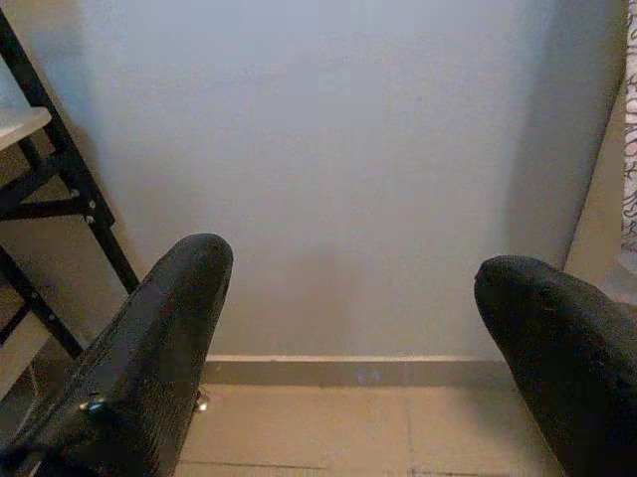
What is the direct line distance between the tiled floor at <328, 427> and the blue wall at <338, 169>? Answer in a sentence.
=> As the crow flies, the tiled floor at <328, 427> to the blue wall at <338, 169> is 0.558 m.
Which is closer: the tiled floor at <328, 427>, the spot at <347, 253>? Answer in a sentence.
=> The nearer to the camera, of the tiled floor at <328, 427> and the spot at <347, 253>, is the spot at <347, 253>.
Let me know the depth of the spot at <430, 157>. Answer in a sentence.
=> From the viewpoint of this photo, the spot at <430, 157> is 0.559 m away.
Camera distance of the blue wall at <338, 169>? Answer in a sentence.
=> The depth at the blue wall at <338, 169> is 0.585 m.
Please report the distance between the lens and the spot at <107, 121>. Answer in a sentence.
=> The distance from the camera to the spot at <107, 121> is 0.574 m.
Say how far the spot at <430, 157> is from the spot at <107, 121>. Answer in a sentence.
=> The estimated distance from the spot at <107, 121> to the spot at <430, 157> is 0.459 m.
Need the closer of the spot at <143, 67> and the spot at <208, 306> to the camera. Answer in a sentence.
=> Looking at the spot at <143, 67> and the spot at <208, 306>, what sits nearer the lens is the spot at <208, 306>.
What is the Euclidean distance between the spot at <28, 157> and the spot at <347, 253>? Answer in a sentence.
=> Taking depth into account, the spot at <28, 157> and the spot at <347, 253> are 0.487 m apart.
